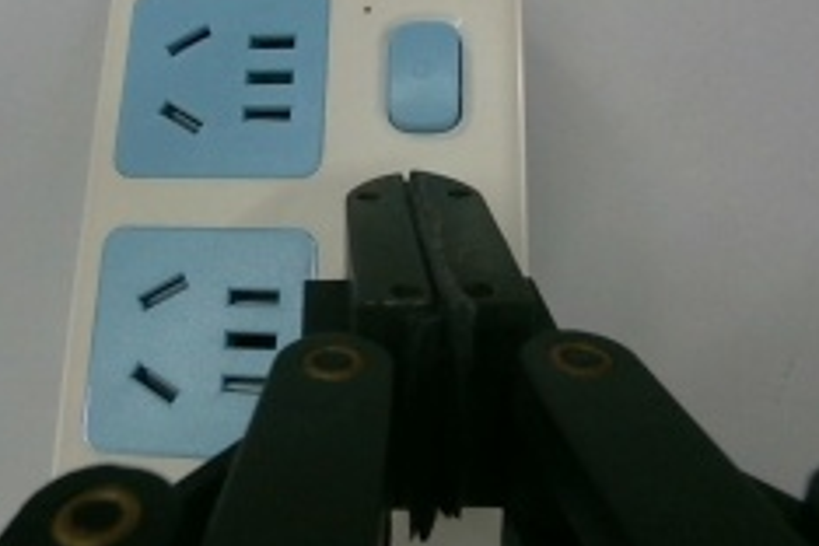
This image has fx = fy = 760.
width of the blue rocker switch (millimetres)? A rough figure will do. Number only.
11

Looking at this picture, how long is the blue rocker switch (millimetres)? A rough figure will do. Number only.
18

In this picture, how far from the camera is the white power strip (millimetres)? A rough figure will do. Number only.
118

